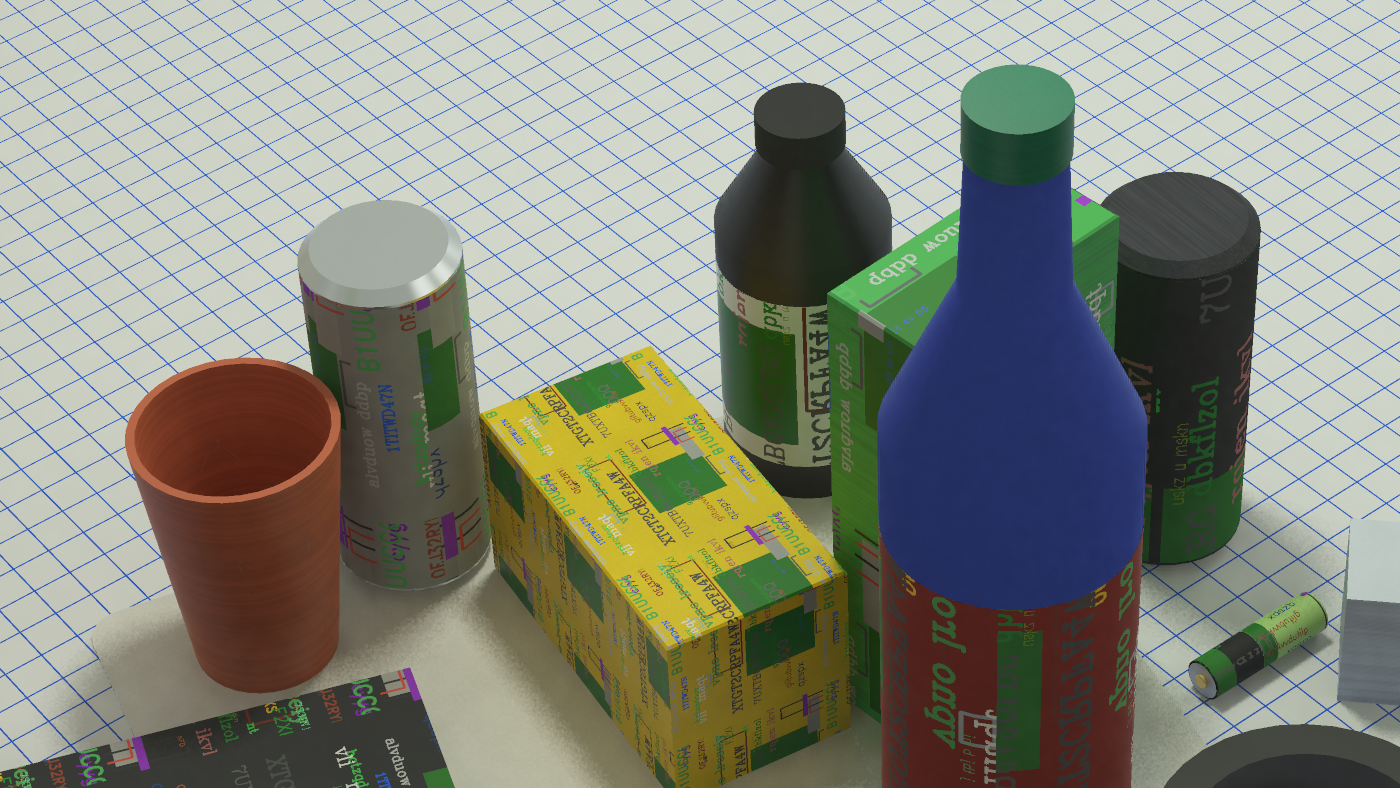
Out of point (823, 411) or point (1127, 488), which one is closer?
point (1127, 488)

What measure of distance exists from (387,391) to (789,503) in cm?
16.4

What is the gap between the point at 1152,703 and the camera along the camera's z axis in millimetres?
1274

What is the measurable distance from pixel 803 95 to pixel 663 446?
0.12 m

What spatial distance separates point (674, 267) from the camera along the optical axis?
4.756ft

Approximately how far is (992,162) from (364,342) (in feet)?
0.96

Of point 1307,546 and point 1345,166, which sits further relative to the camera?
point 1345,166

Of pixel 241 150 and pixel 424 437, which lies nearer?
pixel 424 437

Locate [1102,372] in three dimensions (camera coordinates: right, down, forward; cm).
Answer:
(11.1, -0.6, 107.4)

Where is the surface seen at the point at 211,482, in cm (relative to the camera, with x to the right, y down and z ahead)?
(-16.1, 2.9, 129.3)

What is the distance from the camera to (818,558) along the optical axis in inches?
48.33

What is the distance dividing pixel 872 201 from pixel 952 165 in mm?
198

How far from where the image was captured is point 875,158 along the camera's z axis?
149.3 cm

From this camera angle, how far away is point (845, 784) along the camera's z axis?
1.25 meters

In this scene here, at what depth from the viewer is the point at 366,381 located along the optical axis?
125.8 centimetres

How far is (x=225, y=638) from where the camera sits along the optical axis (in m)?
1.27

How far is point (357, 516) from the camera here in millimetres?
1304

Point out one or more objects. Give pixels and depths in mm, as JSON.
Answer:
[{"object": "battery", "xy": [1258, 645], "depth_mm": 1274}]
